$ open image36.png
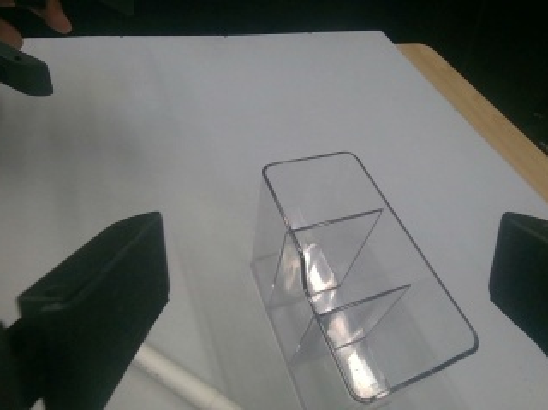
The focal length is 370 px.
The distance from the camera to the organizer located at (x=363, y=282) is 25 cm.
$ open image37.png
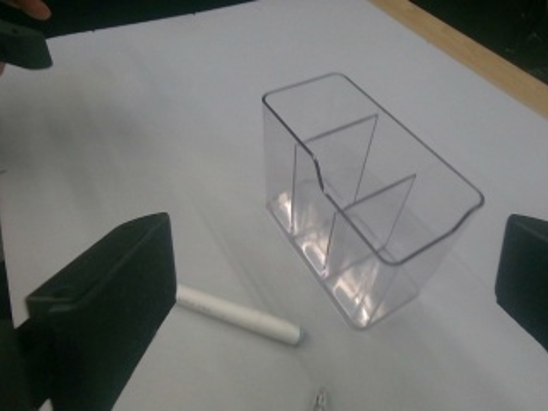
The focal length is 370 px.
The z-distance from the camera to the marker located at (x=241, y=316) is 24 cm.
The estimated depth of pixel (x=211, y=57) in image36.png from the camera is 46 cm.
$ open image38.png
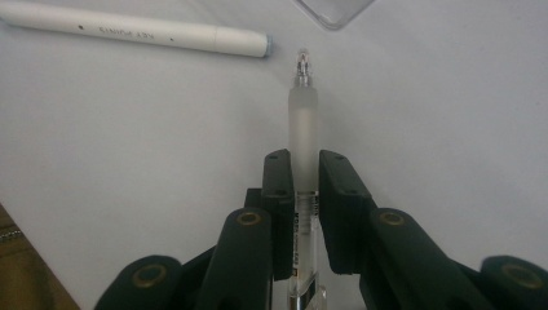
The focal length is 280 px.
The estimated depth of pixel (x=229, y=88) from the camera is 15 cm.
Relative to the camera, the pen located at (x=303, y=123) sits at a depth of 9 cm.
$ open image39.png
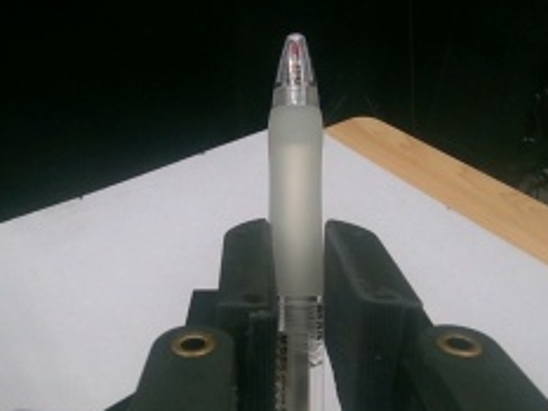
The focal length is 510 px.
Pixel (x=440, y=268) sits 38 cm from the camera.
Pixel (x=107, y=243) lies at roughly 39 cm from the camera.
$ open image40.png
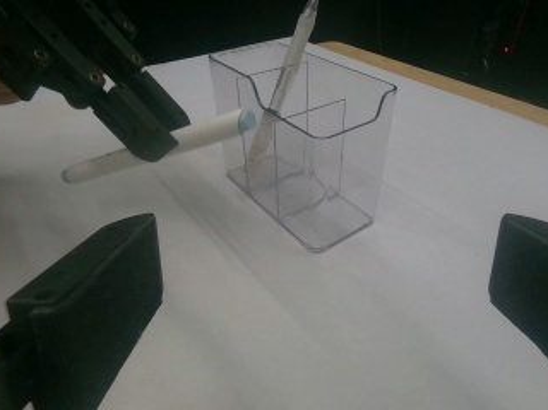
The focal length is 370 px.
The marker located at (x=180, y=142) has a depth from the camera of 20 cm.
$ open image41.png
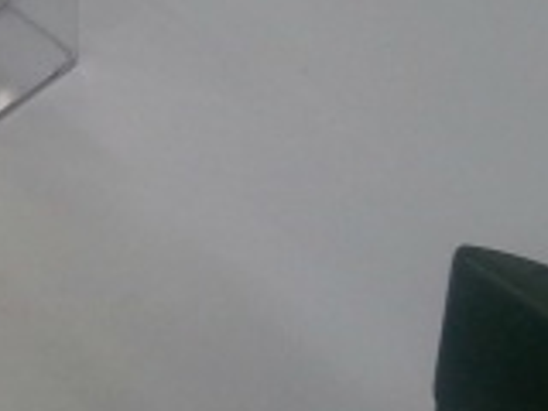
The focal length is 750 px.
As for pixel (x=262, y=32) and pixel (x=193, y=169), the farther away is pixel (x=262, y=32).
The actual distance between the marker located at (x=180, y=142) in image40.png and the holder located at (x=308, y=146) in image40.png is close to 7 cm.
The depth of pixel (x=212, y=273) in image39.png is 37 cm.
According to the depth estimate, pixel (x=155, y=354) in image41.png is 22 cm from the camera.
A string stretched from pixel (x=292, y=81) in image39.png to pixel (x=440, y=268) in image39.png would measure 32 cm.
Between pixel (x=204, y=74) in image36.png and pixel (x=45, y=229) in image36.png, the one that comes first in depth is pixel (x=45, y=229) in image36.png.
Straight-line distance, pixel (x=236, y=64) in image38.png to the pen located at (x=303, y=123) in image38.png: 8 cm.
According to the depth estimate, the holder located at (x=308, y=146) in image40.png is 20 cm from the camera.
